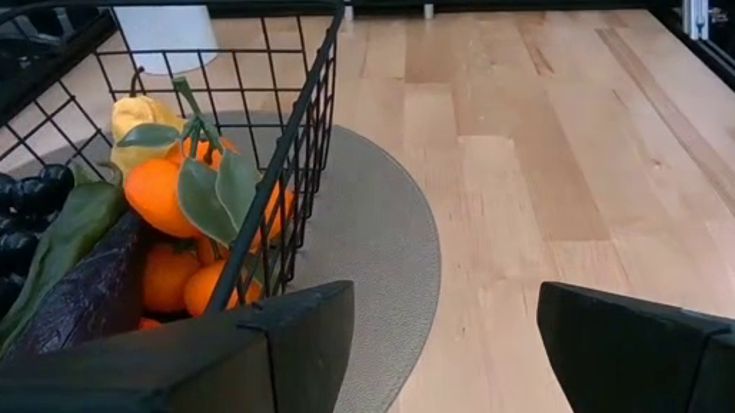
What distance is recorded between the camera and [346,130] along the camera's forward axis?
433mm

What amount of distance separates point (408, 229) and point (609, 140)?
0.669ft

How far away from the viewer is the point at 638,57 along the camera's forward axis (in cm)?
50.0

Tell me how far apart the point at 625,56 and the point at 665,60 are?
0.042m

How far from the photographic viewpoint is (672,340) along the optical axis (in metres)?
0.062

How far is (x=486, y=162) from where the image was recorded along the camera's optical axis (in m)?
0.383

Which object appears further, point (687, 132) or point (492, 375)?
point (687, 132)

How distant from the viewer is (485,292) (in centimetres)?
27.8

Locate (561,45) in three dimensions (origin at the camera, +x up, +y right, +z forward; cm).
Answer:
(19.3, 23.1, 53.9)

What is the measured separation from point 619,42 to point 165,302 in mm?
556

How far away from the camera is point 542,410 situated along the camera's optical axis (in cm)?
21.1

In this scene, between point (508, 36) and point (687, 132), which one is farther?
point (508, 36)

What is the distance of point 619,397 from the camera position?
0.240 ft

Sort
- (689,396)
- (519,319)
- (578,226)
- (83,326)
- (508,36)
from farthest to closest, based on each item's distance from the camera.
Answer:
(508,36)
(578,226)
(519,319)
(83,326)
(689,396)

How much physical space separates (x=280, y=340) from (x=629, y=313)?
0.181ft

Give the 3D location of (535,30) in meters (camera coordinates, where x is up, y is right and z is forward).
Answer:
(0.223, 0.214, 0.579)

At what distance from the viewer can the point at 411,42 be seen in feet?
1.892

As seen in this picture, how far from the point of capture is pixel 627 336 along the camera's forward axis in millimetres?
72

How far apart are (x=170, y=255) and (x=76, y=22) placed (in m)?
0.505

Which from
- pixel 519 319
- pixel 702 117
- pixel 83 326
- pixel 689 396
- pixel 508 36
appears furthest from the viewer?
pixel 508 36

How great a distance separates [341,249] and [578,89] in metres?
0.309

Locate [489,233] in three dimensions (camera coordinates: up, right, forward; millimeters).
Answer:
(-19, 87, 321)

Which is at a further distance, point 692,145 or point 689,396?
point 692,145
